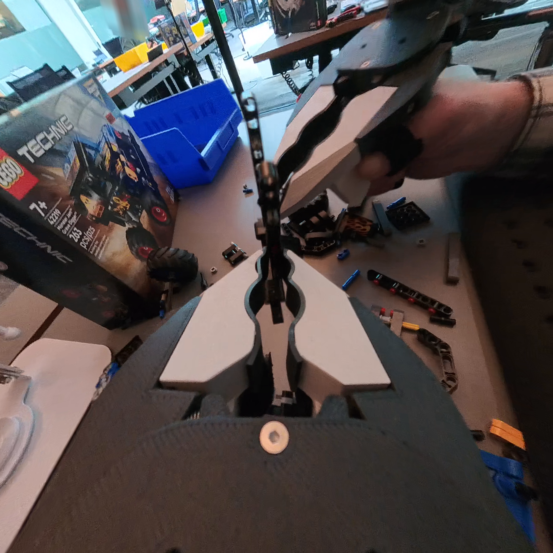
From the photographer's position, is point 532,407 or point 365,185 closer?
point 532,407

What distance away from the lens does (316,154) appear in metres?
0.151

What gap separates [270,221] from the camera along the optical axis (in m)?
0.115

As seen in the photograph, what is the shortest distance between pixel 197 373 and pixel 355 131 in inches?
6.09

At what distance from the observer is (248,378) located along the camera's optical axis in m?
0.071

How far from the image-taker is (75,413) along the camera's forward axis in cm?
22.7

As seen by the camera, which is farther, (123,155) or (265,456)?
(123,155)

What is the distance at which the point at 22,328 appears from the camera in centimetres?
34.2

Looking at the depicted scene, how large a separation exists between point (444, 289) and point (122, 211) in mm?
339

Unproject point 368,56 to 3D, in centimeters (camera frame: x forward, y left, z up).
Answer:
(15.6, -6.2, 14.8)

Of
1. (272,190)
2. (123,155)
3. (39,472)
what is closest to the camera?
(272,190)

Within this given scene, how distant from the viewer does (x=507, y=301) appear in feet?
0.521

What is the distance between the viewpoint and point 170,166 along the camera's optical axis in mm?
411

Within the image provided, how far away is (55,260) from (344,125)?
9.96 inches

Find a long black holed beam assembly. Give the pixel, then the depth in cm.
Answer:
(269,203), 10.8 cm

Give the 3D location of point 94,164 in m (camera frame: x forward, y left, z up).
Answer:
(0.248, 0.195, 0.120)

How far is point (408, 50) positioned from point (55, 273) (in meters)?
0.316

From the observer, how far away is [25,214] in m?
0.169
